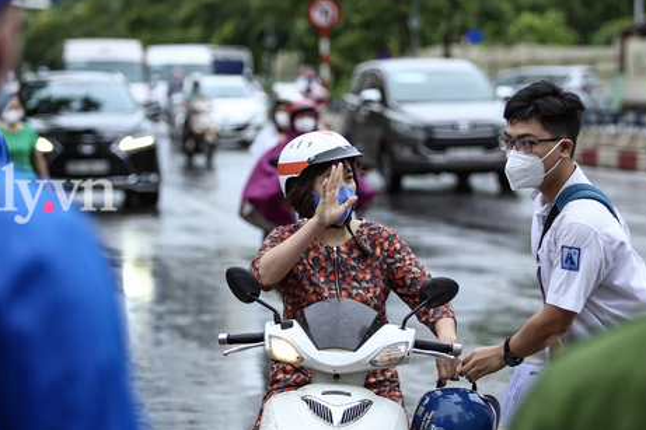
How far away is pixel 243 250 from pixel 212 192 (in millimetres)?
6251

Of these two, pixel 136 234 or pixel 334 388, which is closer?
pixel 334 388

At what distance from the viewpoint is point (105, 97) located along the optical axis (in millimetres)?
16903

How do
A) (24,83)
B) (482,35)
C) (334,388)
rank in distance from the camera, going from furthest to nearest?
(482,35), (24,83), (334,388)

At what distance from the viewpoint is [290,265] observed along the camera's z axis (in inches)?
161

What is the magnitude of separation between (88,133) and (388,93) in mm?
4938

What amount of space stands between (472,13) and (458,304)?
35.4 meters

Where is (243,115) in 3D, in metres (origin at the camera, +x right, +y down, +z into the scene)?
(-1.77, -2.20, 29.60)

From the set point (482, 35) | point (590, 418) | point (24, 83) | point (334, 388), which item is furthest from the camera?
point (482, 35)

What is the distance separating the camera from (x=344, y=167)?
4.31m

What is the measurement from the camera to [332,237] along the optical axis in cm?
427

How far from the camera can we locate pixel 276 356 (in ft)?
12.3

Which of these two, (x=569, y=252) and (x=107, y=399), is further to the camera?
(x=569, y=252)

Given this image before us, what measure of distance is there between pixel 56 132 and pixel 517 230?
572cm

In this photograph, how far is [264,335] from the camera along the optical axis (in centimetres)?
392

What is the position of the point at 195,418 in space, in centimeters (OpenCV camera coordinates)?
(-62, 99, 656)

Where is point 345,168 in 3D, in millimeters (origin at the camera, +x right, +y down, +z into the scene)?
(72, -149, 4318)

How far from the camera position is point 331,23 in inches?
1021

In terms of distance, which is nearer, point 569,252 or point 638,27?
point 569,252

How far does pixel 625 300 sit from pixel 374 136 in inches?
610

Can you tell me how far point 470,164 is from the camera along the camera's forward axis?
18.0m

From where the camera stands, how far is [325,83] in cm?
2675

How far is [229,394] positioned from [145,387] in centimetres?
48
